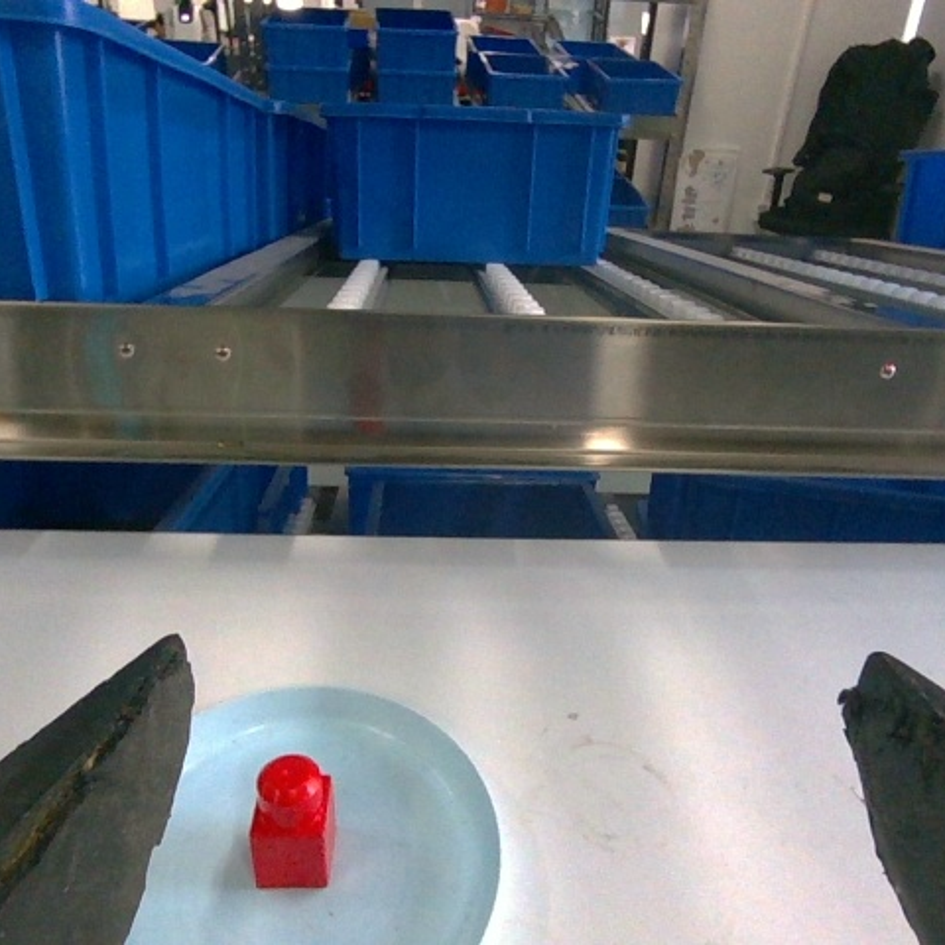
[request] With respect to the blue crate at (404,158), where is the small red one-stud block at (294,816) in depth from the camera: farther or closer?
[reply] closer
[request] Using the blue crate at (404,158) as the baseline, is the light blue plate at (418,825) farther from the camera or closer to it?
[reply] closer
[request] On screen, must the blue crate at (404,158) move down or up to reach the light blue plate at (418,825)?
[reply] down
